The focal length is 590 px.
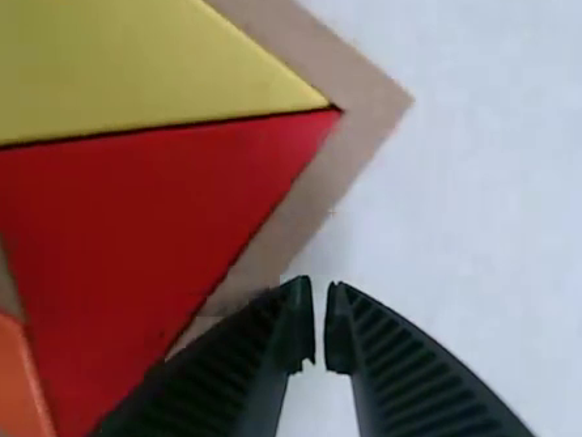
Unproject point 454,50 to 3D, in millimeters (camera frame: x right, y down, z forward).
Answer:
(32, -33, 113)

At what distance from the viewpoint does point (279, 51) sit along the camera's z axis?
110mm

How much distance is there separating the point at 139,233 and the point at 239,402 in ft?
0.15

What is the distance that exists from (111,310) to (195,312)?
0.02m

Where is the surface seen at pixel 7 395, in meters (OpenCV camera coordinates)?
(-0.062, 0.039, 0.137)

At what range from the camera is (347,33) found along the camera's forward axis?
11.4 centimetres

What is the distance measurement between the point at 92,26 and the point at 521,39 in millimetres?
81

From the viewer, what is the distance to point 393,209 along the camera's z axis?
0.12 metres

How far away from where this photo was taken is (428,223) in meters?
0.12

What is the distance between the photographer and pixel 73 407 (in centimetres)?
13.8

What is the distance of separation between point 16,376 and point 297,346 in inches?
2.54

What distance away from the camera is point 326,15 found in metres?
0.11

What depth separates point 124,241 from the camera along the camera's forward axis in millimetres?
125

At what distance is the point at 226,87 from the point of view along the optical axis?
11.2 centimetres

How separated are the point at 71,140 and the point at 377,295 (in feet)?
0.23

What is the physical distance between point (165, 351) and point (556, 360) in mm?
87

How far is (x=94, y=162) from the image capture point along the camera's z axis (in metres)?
0.12

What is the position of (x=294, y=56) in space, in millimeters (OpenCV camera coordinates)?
(1, -30, 110)
